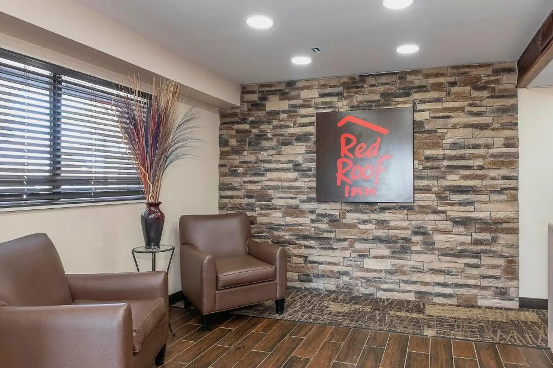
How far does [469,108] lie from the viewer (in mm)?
3691

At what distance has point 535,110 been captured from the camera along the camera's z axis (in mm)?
3494

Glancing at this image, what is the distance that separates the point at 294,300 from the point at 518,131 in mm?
2834

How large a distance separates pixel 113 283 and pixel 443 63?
3.46 m

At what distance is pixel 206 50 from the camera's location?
3417mm

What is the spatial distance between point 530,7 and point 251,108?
3026 millimetres

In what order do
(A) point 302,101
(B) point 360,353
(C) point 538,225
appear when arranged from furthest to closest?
(A) point 302,101 → (C) point 538,225 → (B) point 360,353

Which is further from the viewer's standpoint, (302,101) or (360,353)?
(302,101)

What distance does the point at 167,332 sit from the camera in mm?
2637

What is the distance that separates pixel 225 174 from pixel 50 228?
226 cm

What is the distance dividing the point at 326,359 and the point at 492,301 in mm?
2013

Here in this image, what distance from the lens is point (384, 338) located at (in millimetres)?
3024

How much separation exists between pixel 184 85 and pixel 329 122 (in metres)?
1.58

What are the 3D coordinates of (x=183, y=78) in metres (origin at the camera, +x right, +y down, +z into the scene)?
(-0.85, -0.99, 3.63)

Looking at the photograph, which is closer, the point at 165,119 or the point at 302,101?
the point at 165,119

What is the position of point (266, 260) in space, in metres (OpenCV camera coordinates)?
(-0.08, 0.73, 3.68)

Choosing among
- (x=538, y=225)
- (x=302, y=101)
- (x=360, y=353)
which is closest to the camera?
(x=360, y=353)

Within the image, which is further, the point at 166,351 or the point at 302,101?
the point at 302,101

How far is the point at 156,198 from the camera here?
319cm

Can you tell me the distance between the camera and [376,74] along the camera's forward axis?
404 cm

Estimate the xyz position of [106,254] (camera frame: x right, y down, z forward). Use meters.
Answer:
(-1.39, 0.57, 3.26)

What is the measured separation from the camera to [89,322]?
1.91 m

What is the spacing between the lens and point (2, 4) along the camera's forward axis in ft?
7.09
